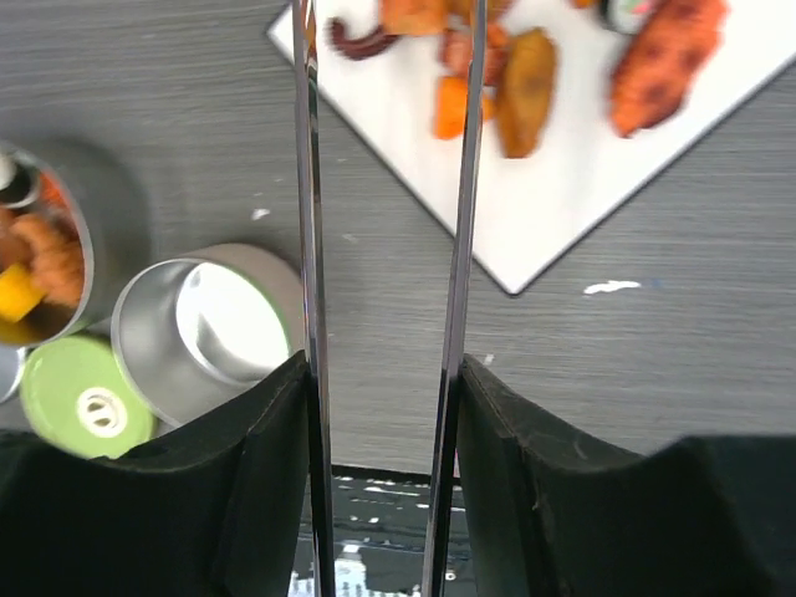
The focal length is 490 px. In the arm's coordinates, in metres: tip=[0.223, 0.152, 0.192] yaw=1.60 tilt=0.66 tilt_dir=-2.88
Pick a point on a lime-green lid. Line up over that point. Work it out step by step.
Lime-green lid: at (81, 404)
Spot straight below the gripper: (437, 269)
Error right in the image ≈ -0.282 m
Error up in the image ≈ -0.115 m
Image right, in the arm's axes = (cos(yaw), sin(yaw)) = (cos(1.60), sin(1.60)) = (-0.029, 1.000)
Image up, in the arm's axes = (-sin(yaw), cos(yaw)) = (-1.000, -0.029)
Move = error right * image right + error up * image up = -0.282 * (-0.029, 1.000) + (-0.115) * (-1.000, -0.029) = (0.123, -0.279) m
Target = tip + move = (0.223, 0.152) + (0.123, -0.279) = (0.346, -0.127) m
Length of the move = sqrt(0.123^2 + (-0.279)^2) = 0.305 m
Lined up before the move (within 0.02 m)? 0.305 >= 0.02, so no
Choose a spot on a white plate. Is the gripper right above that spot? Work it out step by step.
White plate: at (542, 199)
Spot straight below the gripper: (437, 269)
Error right in the image ≈ 0.062 m
Error up in the image ≈ 0.045 m
Image right, in the arm's axes = (cos(yaw), sin(yaw)) = (cos(1.60), sin(1.60)) = (-0.029, 1.000)
Image up, in the arm's axes = (-sin(yaw), cos(yaw)) = (-1.000, -0.029)
Move = error right * image right + error up * image up = 0.062 * (-0.029, 1.000) + 0.045 * (-1.000, -0.029) = (-0.047, 0.061) m
Target = tip + move = (0.223, 0.152) + (-0.047, 0.061) = (0.176, 0.213) m
Length of the move = sqrt((-0.047)^2 + 0.061^2) = 0.077 m
Lined up (within 0.02 m)? 0.077 >= 0.02, so no
